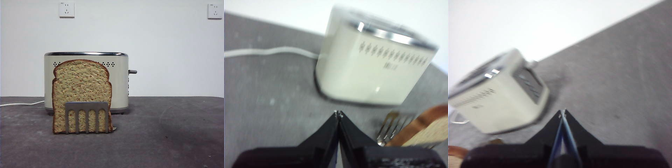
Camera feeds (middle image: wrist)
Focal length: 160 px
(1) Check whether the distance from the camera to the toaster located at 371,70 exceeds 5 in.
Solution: Yes.
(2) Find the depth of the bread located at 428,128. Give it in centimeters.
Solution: 22.6
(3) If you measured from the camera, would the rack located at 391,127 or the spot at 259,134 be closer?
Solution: spot at 259,134
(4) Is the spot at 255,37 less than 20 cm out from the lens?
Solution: No.
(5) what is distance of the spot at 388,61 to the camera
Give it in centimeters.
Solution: 32.4
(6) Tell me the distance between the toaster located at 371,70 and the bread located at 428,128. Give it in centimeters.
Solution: 14.9
